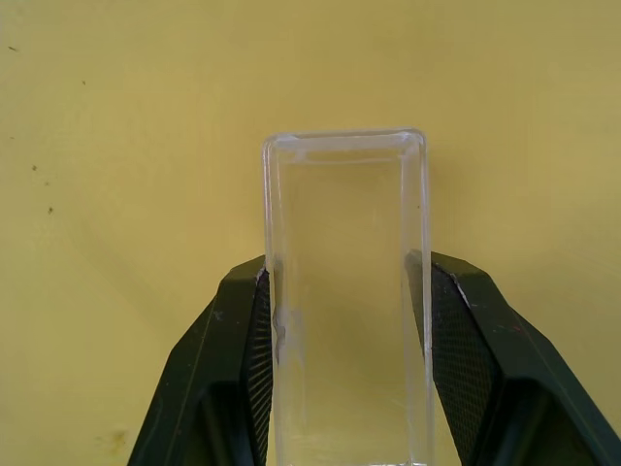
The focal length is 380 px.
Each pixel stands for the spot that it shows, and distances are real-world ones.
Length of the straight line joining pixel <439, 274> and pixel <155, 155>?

about 3.3 in

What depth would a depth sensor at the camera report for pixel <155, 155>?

about 4.3 in

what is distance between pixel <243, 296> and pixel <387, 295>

about 1.7 in

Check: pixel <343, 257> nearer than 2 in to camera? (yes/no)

no

